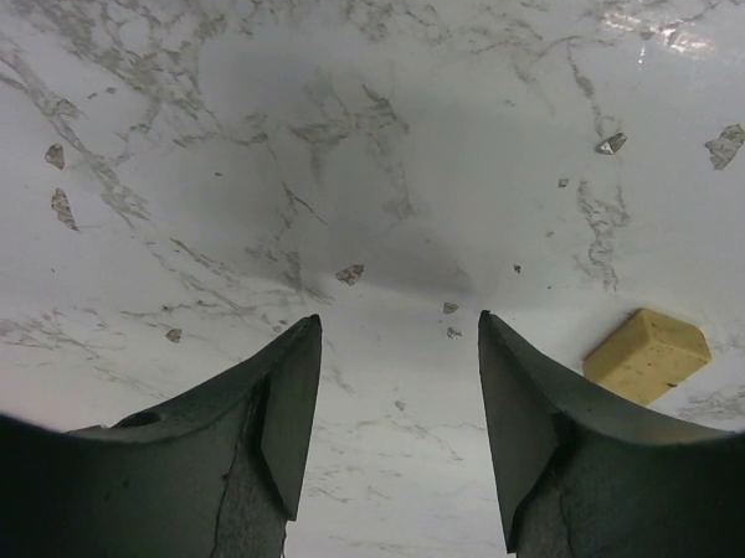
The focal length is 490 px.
(1) The tiny tan block — depth? Use millimetres. No need to be exact.
Solution: 144 mm
(2) What direction, left or right, puts the gripper in line with the tiny tan block?
Solution: right
